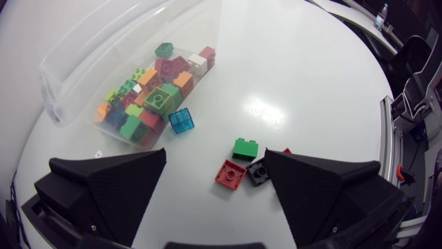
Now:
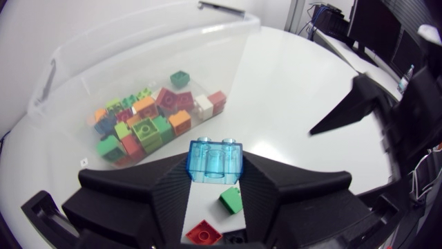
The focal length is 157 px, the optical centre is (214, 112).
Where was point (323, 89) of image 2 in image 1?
[298, 31]
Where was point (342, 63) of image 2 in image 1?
[313, 8]
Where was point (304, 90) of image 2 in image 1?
[281, 34]
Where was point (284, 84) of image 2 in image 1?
[261, 32]
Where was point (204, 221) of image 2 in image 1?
[226, 161]
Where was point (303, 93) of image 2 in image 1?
[280, 36]
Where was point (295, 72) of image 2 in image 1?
[269, 20]
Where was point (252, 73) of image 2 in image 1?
[229, 29]
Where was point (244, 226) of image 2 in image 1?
[263, 158]
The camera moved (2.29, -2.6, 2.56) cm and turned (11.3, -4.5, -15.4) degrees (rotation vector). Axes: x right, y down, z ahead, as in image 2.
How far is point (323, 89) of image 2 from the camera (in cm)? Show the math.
Same point in image 1: (298, 31)
Lens distortion: too large to triangulate
Depth by eye ≈ 38.0 cm
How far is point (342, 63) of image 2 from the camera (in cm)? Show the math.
Same point in image 1: (313, 8)
Lens distortion: too large to triangulate
Depth by eye ≈ 54.5 cm
